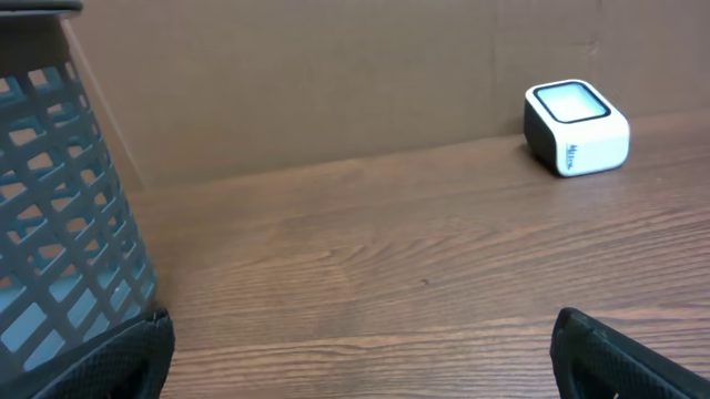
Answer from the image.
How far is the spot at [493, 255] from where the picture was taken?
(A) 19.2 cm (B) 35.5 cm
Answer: (B) 35.5 cm
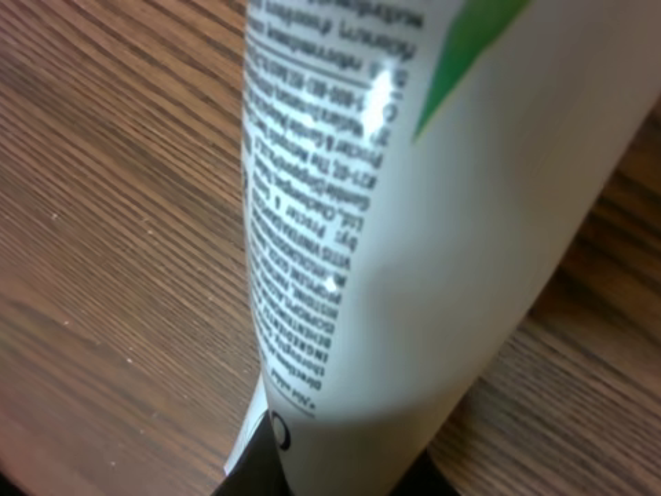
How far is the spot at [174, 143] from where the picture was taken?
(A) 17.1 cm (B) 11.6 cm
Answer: (B) 11.6 cm
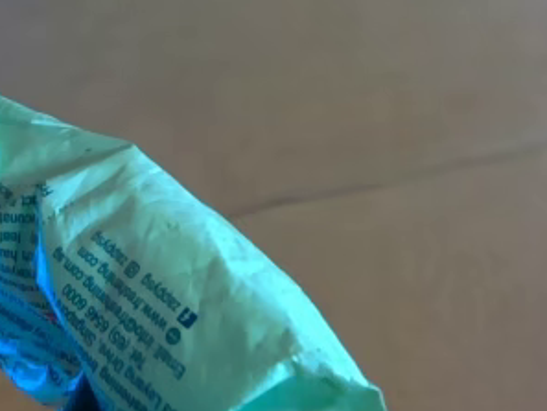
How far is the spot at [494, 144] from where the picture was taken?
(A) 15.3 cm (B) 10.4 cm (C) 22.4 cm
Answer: (C) 22.4 cm
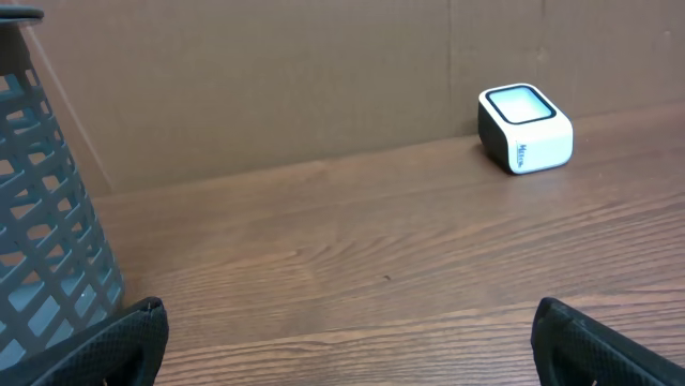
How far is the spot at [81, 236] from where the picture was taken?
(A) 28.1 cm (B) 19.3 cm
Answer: (A) 28.1 cm
